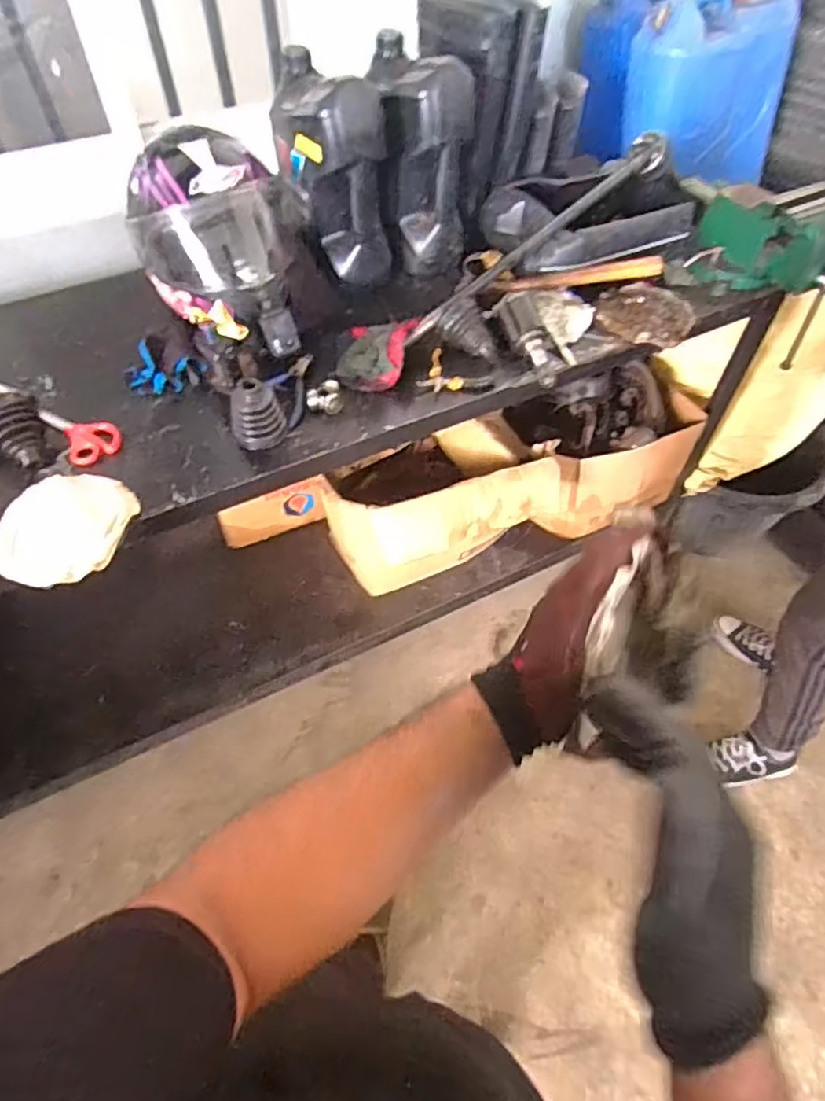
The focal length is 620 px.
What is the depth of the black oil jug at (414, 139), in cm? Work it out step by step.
Edge pixels: (395, 30), (427, 279)
True size ≈ 45.2 cm
Size in the image = √((427 − 395)² + (279 − 30)²) = 251 px
Depth = focal length × true size ÷ size in the image = 620 × 45.2 ÷ 251 = 111.6 cm
